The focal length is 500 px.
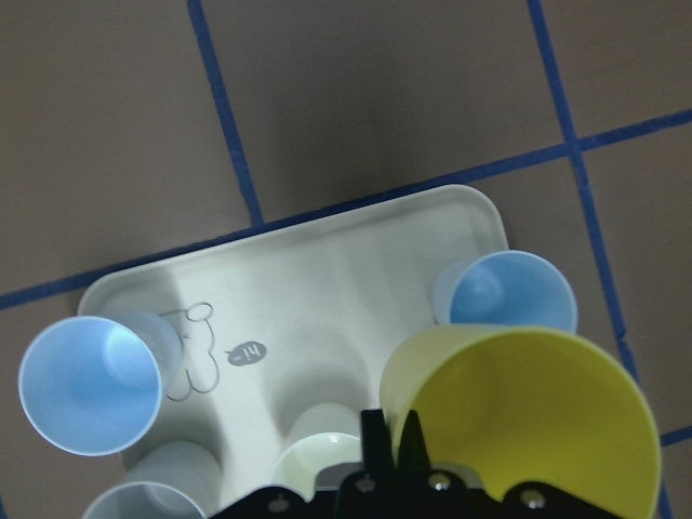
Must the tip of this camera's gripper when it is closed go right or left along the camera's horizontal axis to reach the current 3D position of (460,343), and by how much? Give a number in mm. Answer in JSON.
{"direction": "right", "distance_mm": 22}

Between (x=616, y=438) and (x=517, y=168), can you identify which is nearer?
(x=616, y=438)

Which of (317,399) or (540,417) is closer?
(540,417)

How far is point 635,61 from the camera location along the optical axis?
1.141 feet

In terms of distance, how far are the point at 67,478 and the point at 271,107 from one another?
11.06 inches

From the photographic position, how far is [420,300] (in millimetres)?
341

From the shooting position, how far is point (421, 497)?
10.9 cm

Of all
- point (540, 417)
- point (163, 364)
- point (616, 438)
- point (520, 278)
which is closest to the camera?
point (616, 438)

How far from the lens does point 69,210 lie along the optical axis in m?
0.326

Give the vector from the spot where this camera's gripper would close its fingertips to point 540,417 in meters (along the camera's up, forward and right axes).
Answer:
(-0.005, 0.039, 0.064)

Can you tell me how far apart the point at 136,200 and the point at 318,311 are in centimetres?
14.0

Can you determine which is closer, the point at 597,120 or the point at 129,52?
the point at 129,52

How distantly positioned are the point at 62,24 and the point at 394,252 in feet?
0.858

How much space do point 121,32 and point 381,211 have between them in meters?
0.205

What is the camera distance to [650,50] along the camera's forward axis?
34.8 centimetres

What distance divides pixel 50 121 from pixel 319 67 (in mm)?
179

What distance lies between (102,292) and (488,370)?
25.1 cm

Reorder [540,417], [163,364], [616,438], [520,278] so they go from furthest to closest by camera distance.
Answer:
[520,278]
[163,364]
[540,417]
[616,438]

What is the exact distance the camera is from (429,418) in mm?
228

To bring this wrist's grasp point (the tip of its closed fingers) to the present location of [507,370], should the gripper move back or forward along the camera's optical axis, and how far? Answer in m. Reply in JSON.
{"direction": "forward", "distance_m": 0.055}

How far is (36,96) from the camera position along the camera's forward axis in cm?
32.2

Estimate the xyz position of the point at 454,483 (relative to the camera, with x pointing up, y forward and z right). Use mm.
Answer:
(-51, 113, 24)

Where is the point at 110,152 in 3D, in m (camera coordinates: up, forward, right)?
(0.069, 0.326, -0.157)

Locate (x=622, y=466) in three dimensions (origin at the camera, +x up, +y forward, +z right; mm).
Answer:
(-69, 166, 90)

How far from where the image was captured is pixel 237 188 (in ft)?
1.092

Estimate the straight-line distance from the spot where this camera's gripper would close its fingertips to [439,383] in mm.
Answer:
73

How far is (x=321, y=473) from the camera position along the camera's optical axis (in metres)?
0.123
